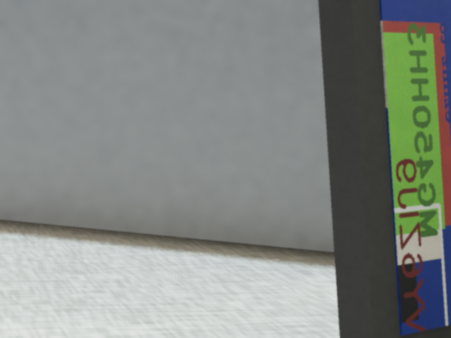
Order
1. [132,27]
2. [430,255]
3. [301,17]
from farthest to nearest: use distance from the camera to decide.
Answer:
[132,27] > [301,17] > [430,255]

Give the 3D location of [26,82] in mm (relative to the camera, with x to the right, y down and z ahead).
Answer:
(-84, -37, 658)

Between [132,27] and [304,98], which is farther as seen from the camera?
[132,27]

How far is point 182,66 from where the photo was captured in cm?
61.1

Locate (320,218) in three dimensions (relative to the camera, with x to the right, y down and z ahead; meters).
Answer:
(0.035, 0.018, 0.578)

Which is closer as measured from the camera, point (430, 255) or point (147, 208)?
point (430, 255)

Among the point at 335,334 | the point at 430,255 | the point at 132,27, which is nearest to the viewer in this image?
the point at 430,255

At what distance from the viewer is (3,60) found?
0.664m

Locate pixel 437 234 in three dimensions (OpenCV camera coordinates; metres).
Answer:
(0.043, 0.013, 0.315)

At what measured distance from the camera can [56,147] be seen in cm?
65.0

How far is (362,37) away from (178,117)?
1.039 feet

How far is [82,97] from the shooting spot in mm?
641

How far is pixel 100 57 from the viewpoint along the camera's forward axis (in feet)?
2.081

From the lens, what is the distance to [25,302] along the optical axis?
46.4 centimetres

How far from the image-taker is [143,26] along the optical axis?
24.44 inches

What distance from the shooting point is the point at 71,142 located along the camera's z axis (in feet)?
2.117

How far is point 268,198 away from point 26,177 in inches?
4.82

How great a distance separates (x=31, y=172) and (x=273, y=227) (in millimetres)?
123

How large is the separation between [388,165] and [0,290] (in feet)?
0.696

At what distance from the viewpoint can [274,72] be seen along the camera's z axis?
587 millimetres

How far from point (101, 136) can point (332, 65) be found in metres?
0.342

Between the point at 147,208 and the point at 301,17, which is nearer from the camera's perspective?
the point at 301,17

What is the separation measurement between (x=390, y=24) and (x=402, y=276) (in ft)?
0.162
